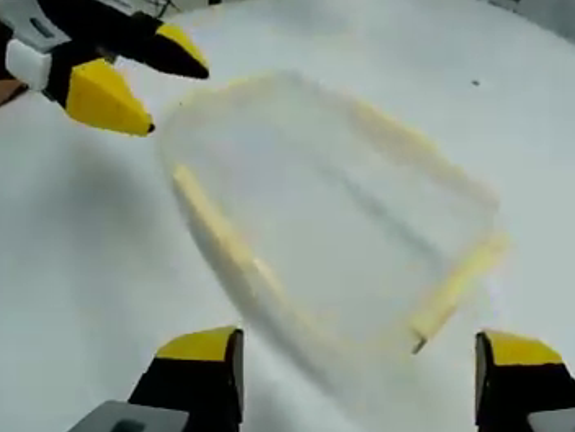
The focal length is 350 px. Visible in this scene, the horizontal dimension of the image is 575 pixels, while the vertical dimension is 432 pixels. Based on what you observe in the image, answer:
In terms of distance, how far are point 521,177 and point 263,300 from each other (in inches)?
9.11

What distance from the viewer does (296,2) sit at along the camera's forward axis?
0.588 meters

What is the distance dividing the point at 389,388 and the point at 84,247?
0.693ft

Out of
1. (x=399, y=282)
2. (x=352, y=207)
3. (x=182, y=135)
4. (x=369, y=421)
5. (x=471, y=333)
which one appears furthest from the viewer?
(x=182, y=135)

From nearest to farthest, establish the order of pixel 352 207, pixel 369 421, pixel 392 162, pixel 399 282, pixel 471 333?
1. pixel 369 421
2. pixel 471 333
3. pixel 399 282
4. pixel 352 207
5. pixel 392 162

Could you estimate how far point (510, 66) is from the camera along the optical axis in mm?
406

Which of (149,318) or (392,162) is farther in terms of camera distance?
(392,162)

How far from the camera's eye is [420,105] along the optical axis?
318 mm

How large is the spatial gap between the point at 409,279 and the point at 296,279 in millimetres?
66

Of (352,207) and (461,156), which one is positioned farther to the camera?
(461,156)

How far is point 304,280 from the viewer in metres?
0.197

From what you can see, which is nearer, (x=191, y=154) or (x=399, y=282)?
(x=399, y=282)

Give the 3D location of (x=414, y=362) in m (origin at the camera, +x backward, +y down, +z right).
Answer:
(-0.160, 0.078, 0.062)

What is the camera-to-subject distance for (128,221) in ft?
0.753

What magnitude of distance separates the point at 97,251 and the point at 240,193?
112 mm

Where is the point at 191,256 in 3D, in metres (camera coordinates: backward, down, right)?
(-0.211, 0.025, -0.060)

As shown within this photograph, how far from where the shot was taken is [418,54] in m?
0.411

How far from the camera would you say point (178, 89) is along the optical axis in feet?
1.143

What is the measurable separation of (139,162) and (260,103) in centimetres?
12.8

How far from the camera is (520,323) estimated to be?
16.4 cm

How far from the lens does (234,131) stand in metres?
0.293

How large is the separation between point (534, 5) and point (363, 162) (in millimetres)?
906

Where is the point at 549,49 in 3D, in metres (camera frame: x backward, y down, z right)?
(-0.490, -0.332, 0.517)
